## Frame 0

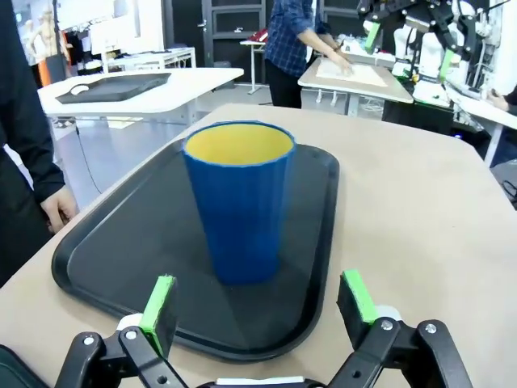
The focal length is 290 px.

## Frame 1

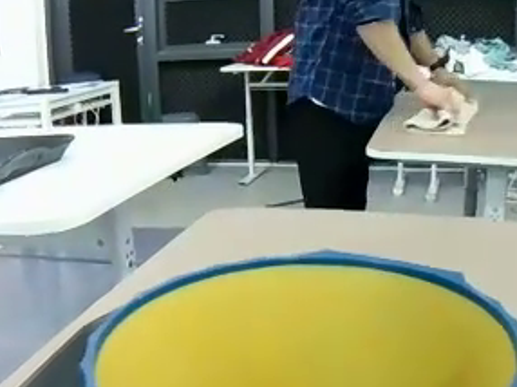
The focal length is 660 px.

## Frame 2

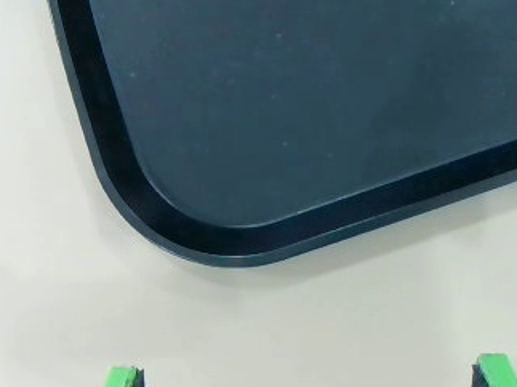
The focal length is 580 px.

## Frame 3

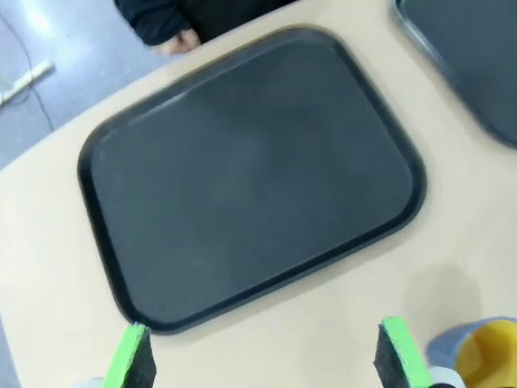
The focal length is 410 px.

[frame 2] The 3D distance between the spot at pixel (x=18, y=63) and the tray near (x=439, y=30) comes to 7.1 in.
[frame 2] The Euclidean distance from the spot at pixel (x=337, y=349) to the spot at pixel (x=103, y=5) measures 6.9 in.
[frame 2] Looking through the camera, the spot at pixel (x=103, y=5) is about 9.2 in away.
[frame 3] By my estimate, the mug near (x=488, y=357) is 11.5 in from the camera.
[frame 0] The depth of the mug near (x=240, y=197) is 7.1 in.
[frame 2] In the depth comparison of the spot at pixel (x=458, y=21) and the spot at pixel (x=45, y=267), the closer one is the spot at pixel (x=458, y=21).
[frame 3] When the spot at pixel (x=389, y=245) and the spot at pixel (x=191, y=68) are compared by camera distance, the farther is the spot at pixel (x=191, y=68).
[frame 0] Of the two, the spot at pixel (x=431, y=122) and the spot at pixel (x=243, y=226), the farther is the spot at pixel (x=431, y=122).
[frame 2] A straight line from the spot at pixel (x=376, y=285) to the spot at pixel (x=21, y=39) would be 7.4 in long.
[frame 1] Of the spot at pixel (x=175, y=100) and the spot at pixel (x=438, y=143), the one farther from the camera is the spot at pixel (x=175, y=100).
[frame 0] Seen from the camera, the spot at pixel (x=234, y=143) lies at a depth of 8.6 in.
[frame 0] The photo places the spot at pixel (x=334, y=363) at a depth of 7.1 in.
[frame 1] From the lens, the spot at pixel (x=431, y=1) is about 163.2 in away.
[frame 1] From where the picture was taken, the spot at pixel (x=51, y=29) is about 197.0 in away.
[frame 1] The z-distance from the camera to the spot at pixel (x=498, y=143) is 59.4 in.
